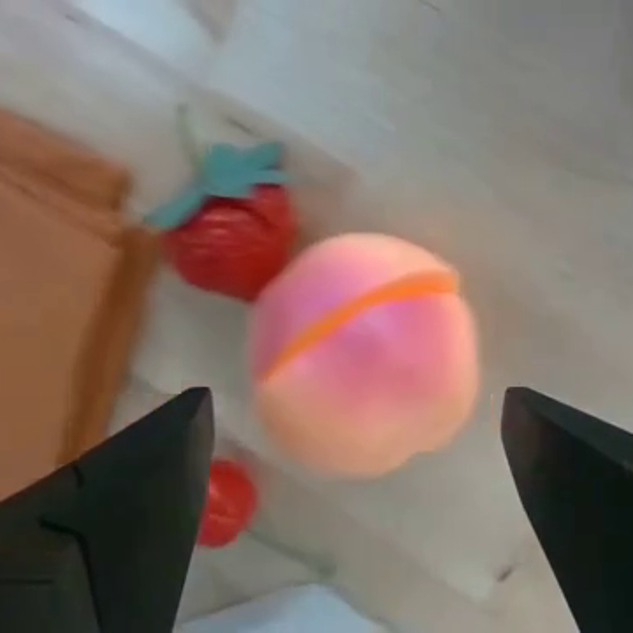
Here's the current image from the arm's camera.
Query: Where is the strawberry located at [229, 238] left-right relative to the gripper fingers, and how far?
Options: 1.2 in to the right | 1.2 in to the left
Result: 1.2 in to the left
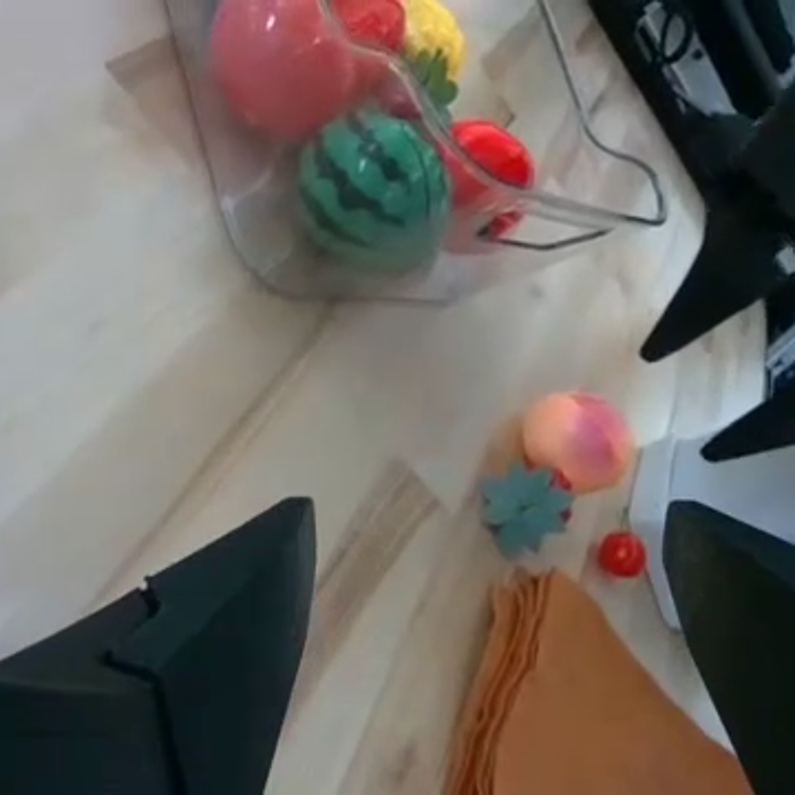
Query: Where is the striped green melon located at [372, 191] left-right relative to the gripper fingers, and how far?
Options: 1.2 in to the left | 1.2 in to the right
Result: 1.2 in to the left
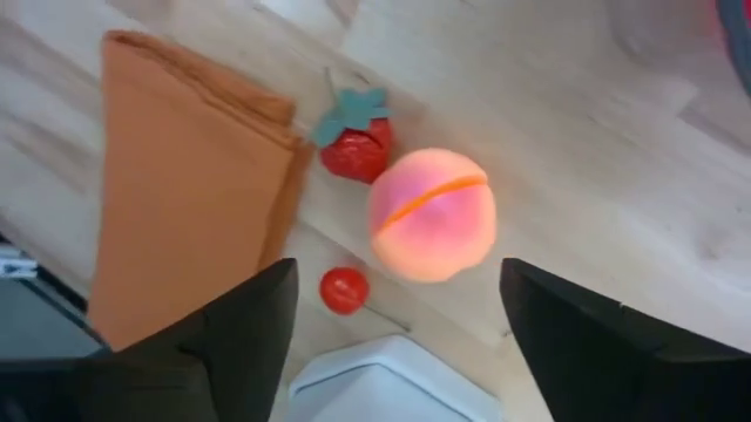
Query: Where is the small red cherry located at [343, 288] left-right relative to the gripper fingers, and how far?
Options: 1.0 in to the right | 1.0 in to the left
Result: 1.0 in to the left
